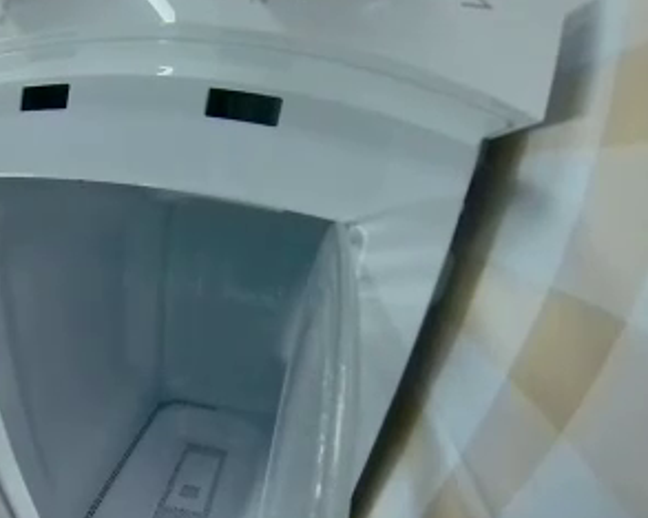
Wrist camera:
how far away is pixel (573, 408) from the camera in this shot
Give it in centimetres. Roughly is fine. 7 cm
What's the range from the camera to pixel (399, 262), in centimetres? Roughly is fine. 12 cm
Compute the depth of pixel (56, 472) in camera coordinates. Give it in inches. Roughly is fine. 7 in
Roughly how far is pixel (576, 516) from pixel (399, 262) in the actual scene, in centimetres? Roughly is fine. 9 cm
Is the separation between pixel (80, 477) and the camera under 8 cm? no
